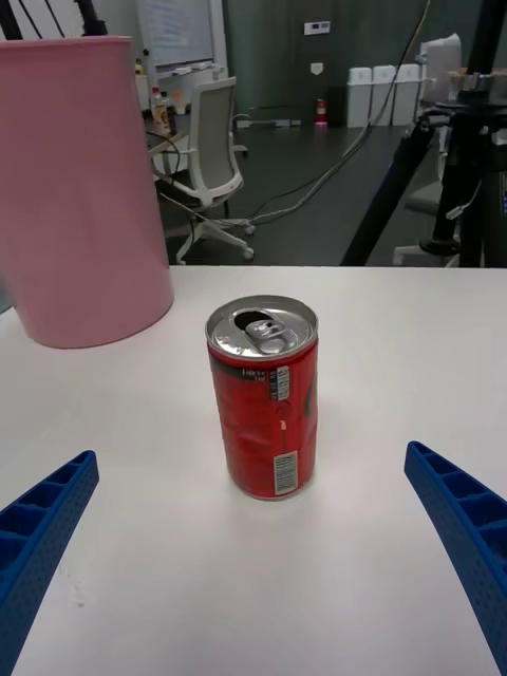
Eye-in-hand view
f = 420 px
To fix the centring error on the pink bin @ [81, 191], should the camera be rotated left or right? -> Left.
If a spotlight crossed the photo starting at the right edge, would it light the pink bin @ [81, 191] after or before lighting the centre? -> After.
